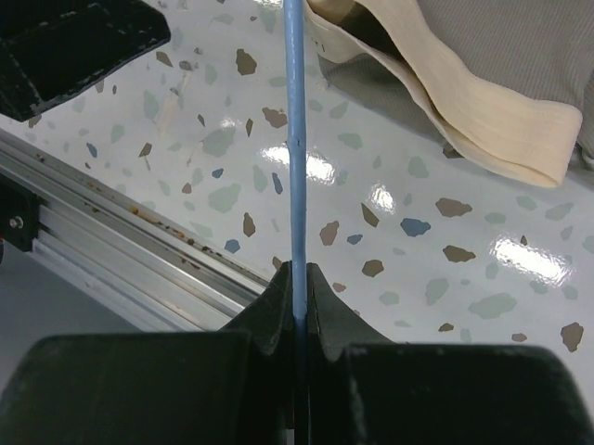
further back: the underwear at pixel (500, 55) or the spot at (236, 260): the spot at (236, 260)
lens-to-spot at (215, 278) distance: 317 mm
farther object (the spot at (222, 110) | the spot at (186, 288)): the spot at (186, 288)
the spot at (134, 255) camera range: 349 mm
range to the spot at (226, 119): 274 mm
